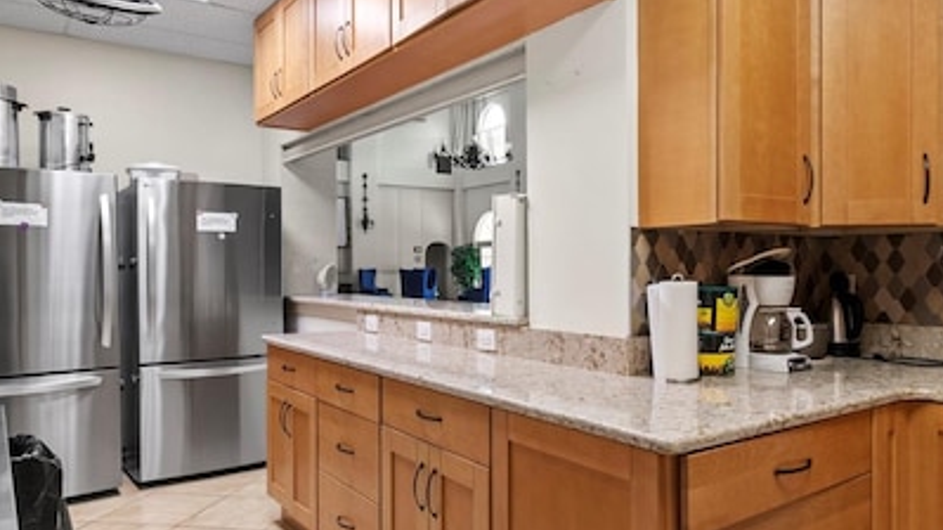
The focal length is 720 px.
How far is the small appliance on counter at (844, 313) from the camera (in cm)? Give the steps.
Edge pixels: (847, 273), (846, 356)
Actual size ≈ 31.1 cm
Apparent size = √((847 − 846)² + (356 − 273)²) = 83 px
Depth = focal length × actual size / apparent size = 720 × 31.1 / 83 = 269.8 cm
